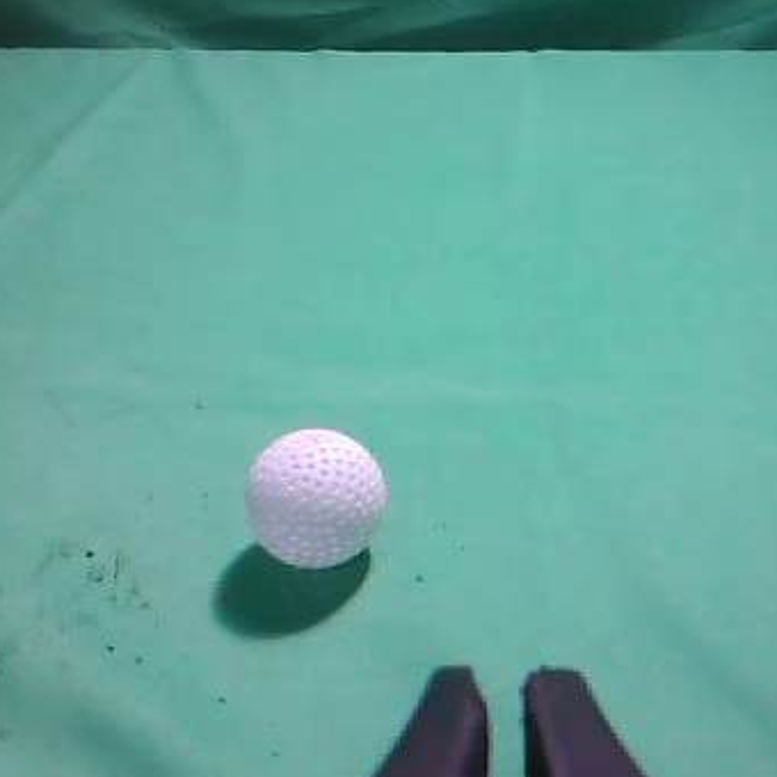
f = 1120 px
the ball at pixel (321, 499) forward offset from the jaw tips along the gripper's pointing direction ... 17.0 cm
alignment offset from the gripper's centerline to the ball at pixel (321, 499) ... left 4.4 cm, then down 7.2 cm
